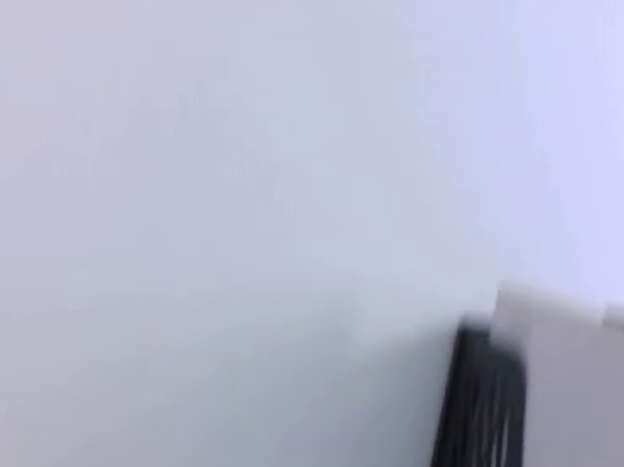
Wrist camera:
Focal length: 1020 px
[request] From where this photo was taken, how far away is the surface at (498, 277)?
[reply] 635 mm.
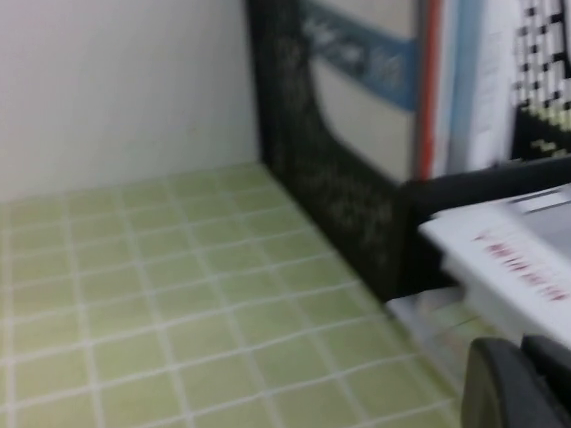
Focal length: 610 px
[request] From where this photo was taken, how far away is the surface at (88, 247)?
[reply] 522 mm.
